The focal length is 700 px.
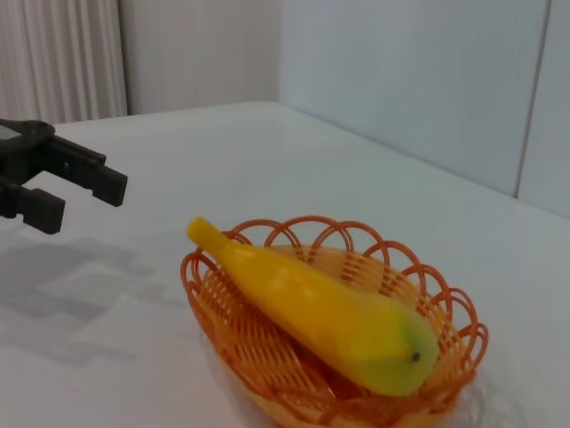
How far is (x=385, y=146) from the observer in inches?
28.66

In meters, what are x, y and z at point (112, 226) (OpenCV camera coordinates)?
(-0.128, 0.009, 0.523)

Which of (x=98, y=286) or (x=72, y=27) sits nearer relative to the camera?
(x=98, y=286)

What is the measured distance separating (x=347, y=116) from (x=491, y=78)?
0.717 ft

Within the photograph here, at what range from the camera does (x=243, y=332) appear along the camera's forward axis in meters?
0.37

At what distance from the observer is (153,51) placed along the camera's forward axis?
1721 millimetres

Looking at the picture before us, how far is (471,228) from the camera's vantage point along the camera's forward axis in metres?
0.53

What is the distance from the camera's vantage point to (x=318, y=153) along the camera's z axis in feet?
2.29

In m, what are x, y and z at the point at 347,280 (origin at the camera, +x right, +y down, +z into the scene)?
(0.035, 0.037, 0.390)

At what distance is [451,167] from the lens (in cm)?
64.9

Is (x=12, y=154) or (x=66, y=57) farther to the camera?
(x=66, y=57)

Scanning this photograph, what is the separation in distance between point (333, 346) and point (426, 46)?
43.2 cm

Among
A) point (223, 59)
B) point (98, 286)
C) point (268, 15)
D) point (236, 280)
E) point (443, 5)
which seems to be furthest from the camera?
point (223, 59)

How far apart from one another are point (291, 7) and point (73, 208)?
1.399ft

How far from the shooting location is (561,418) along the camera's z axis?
32.4 centimetres

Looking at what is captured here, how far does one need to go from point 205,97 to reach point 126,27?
53.1 centimetres

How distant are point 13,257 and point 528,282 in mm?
337

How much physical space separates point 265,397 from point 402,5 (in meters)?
0.49

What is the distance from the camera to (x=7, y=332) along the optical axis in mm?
386

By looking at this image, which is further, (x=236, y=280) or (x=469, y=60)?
(x=469, y=60)

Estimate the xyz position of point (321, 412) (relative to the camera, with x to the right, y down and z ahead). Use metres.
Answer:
(0.015, 0.079, 0.279)

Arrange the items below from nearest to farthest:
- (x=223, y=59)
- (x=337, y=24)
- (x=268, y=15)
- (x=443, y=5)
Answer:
(x=443, y=5), (x=337, y=24), (x=268, y=15), (x=223, y=59)

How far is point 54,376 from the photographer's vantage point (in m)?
0.35
